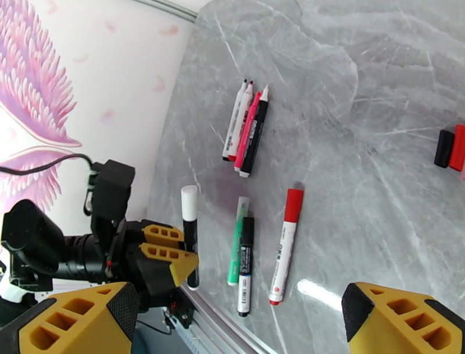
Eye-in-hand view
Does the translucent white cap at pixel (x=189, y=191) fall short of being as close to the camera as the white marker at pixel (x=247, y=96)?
No
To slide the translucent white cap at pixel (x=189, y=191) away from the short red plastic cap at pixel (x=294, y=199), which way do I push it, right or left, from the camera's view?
Left
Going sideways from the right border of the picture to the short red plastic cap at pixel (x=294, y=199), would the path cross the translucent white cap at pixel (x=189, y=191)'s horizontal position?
No
